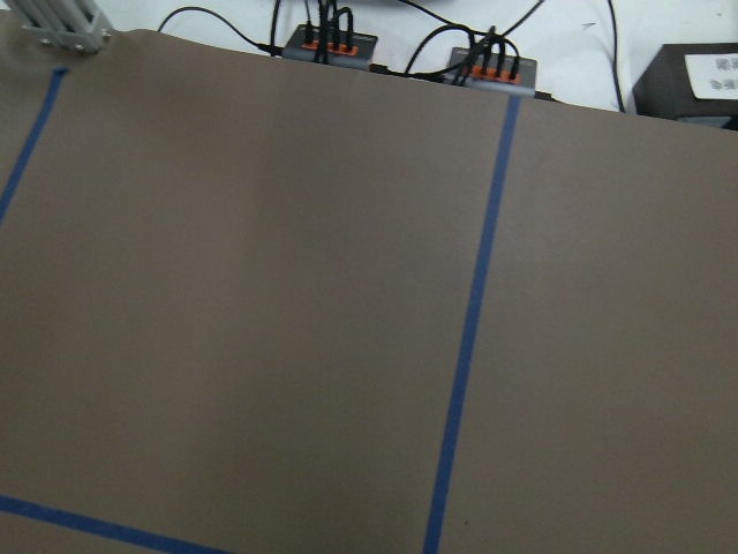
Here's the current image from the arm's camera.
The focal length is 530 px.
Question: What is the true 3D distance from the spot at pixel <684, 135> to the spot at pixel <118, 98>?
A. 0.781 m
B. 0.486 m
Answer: B. 0.486 m

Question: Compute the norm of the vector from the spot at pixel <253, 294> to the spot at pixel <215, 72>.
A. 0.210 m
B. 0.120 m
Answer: A. 0.210 m

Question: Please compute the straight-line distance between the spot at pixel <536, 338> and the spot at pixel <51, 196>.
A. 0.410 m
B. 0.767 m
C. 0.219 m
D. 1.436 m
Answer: A. 0.410 m

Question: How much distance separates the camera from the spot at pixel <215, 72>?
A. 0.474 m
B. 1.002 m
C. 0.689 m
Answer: A. 0.474 m

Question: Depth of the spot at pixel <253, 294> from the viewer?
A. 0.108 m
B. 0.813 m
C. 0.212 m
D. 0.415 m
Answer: D. 0.415 m

